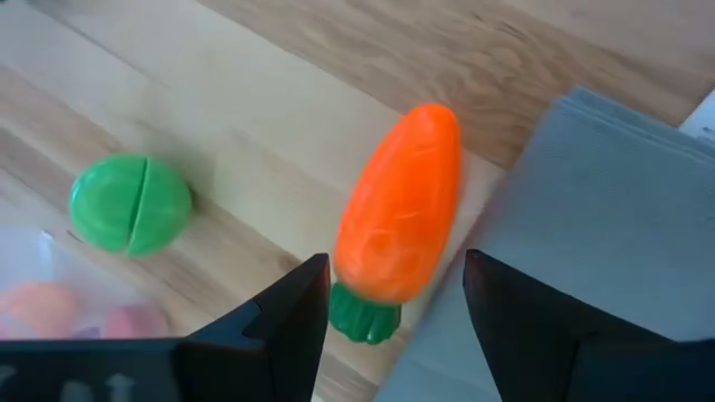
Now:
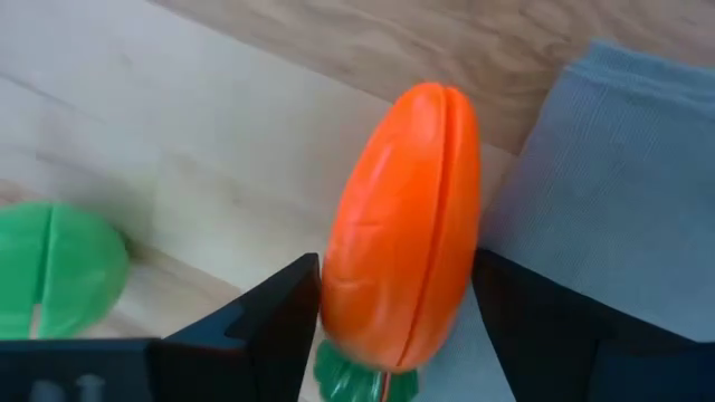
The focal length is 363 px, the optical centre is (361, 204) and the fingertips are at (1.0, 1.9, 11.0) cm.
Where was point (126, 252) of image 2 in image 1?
[191, 200]
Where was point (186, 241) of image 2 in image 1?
[236, 198]
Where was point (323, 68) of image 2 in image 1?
[347, 79]
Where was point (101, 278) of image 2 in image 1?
[171, 212]
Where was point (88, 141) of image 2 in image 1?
[175, 113]
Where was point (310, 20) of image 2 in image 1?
[338, 43]
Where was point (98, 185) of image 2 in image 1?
[178, 147]
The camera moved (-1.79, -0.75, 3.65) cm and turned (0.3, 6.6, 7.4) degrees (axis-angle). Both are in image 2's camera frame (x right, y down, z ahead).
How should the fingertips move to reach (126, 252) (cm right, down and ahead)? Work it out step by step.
In image 1: (191, 200)
Lens distortion: small, but the shift is too small to rely on once the turn is undone
Depth ≈ 13.7 cm
Right of the camera = (x - centre x) × depth / focal length = (126 - 361) × 13.7 / 363 = -8.9 cm
Down from the camera = (y - centre y) × depth / focal length = (252 - 204) × 13.7 / 363 = 1.8 cm
Offset = (right, down, depth) - fingertips = (-8.9, 1.8, 13.7) - (1.0, 1.9, 11.0) = (-9.9, -0.1, 2.7) cm
Between the fingers? no
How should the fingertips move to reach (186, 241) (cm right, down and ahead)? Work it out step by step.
In image 1: (236, 198)
Lens distortion: small
Corrected for the turn = (236, 198) rotated by (-0.3, -6.6, -7.4) degrees = (188, 219)
Shift in y = 219 - 241 = -22 px
Pixels from centre = 219 - 204 = 15 px
Depth = (focal length × move down - pixels from centre × move ahead) / shift = (363 × (-0.75) - 15 × 3.65) / (-22) = (-272.25 - 54.75) / (-22) = -327 / (-22) = 14.9 cm
Right of the camera = (x - centre x) × depth / focal length = (186 - 361) × 14.9 / 363 = -7.2 cm
Down from the camera = (y - centre y) × depth / focal length = (241 - 204) × 14.9 / 363 = 1.5 cm
Offset = (right, down, depth) - fingertips = (-7.2, 1.5, 14.9) - (1.0, 1.9, 11.0) = (-8.2, -0.4, 3.9) cm
Between the fingers? no
